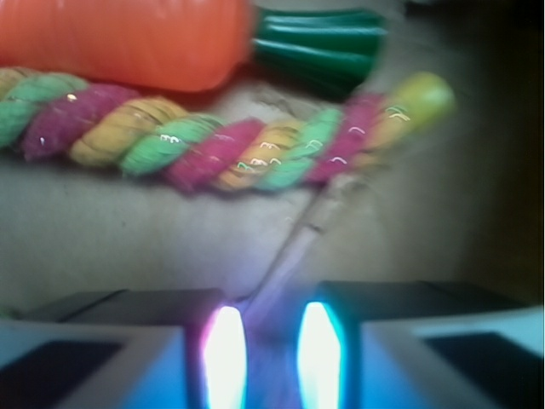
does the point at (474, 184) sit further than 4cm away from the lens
Yes.
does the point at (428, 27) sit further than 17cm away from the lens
No.
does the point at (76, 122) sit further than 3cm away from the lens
Yes.
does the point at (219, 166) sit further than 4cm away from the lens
Yes.
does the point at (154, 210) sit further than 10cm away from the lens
No.
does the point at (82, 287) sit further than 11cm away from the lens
No.
